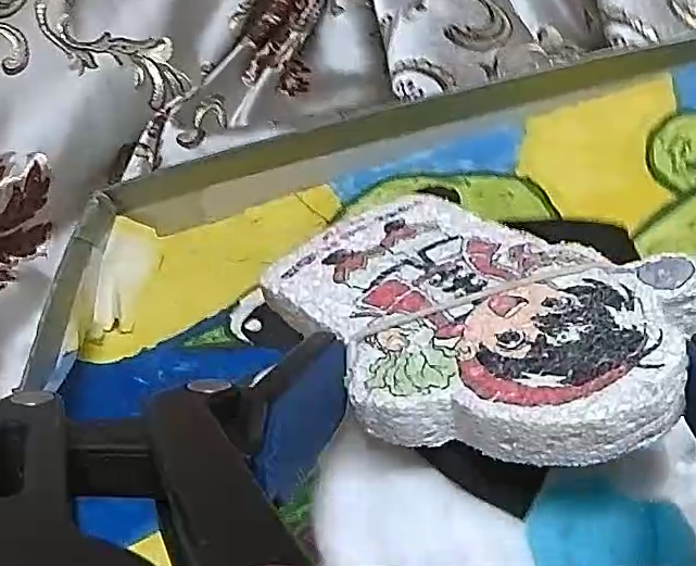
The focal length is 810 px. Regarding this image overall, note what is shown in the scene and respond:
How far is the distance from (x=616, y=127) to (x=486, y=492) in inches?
8.58

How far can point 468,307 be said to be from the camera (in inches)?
6.58

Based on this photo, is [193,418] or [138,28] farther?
[138,28]

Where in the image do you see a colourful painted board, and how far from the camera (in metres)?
(615,137), 0.326 metres

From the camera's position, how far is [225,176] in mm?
378

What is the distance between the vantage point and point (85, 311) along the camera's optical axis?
349 mm

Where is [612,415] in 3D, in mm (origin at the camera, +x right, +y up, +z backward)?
(44, -24, -133)

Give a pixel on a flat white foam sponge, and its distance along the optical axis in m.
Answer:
(495,322), 0.160 m

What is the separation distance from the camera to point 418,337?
0.536 ft

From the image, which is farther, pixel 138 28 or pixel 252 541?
pixel 138 28

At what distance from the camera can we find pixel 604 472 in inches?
6.56

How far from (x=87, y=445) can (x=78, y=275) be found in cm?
27.3

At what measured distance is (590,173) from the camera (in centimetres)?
32.3

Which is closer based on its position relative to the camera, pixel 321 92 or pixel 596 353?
pixel 596 353

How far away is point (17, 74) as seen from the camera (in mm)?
467

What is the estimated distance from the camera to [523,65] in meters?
0.42

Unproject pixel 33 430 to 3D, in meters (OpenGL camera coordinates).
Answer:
(-0.040, -0.019, -0.095)

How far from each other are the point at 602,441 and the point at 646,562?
1.57 inches

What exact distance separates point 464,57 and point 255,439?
0.35 meters
